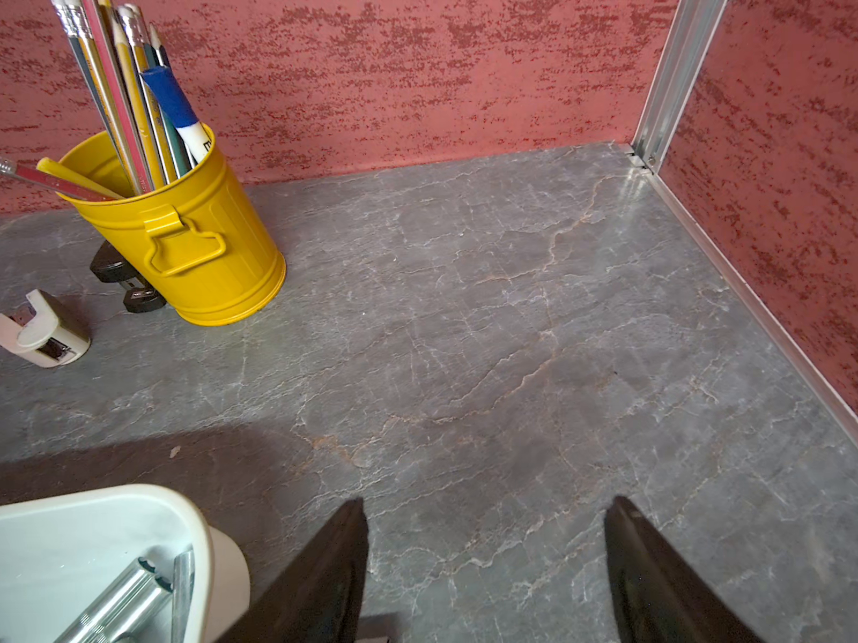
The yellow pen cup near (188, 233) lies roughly 25.7 cm from the fingertips.
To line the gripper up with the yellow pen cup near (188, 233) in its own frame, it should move 19.2 cm left and 2.7 cm up.
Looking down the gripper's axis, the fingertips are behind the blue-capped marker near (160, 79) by 20.0 cm.
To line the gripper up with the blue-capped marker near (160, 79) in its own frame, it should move 20.4 cm left and 11.1 cm up.
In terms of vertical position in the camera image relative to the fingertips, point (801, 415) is further up.
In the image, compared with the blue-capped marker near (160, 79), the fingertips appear lower.
